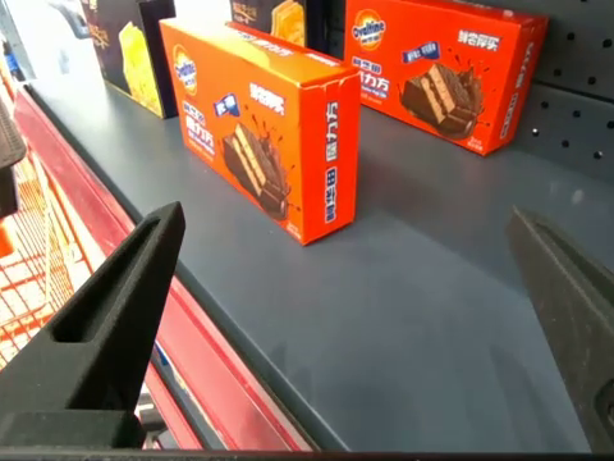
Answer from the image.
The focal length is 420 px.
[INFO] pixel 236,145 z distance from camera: 26.8 cm
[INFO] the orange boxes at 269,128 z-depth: 22.5 cm
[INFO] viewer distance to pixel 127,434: 6.2 cm
